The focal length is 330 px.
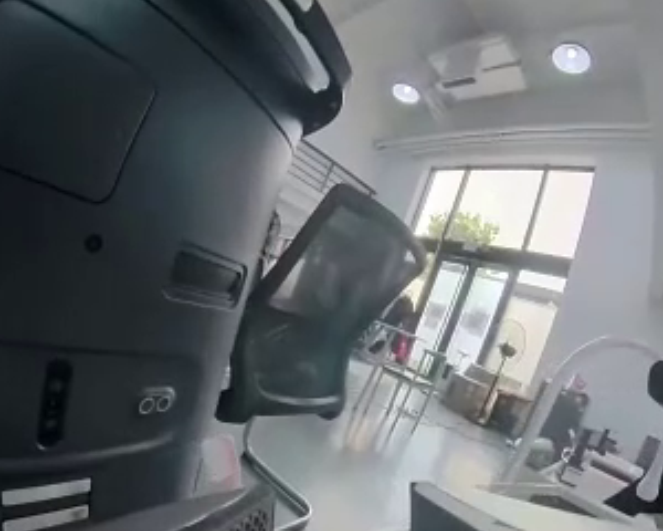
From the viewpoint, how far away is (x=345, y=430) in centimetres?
216.4

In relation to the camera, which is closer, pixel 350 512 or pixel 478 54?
pixel 350 512

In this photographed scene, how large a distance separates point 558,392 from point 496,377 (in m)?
4.360

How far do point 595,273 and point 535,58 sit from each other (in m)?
3.373

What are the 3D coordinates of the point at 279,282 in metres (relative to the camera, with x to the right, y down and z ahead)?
(-0.118, 0.036, 0.753)

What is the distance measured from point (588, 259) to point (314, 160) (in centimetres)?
494.2

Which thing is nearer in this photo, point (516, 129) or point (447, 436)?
point (447, 436)

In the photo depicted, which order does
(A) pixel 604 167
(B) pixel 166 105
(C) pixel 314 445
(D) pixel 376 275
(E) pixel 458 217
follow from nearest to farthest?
(B) pixel 166 105
(D) pixel 376 275
(C) pixel 314 445
(A) pixel 604 167
(E) pixel 458 217

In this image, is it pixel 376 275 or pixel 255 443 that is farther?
pixel 255 443

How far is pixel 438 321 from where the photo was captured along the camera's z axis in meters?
5.492

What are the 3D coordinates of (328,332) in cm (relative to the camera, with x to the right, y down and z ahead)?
(-1.0, 19.6, 95.7)

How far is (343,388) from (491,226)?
5.290 metres

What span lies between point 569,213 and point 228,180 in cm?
559.1

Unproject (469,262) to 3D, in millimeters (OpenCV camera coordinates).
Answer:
(2357, -97, 5492)

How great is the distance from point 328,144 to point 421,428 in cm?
539.8

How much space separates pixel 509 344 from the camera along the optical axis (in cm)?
425.5

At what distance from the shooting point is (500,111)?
210.15 inches

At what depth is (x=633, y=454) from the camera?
8.767 feet

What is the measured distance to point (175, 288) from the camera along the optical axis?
0.342 metres

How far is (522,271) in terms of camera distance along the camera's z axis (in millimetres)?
4752

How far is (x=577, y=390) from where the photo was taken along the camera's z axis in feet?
10.065

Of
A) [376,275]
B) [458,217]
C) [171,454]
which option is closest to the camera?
[171,454]

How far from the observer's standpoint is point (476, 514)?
0.212 ft
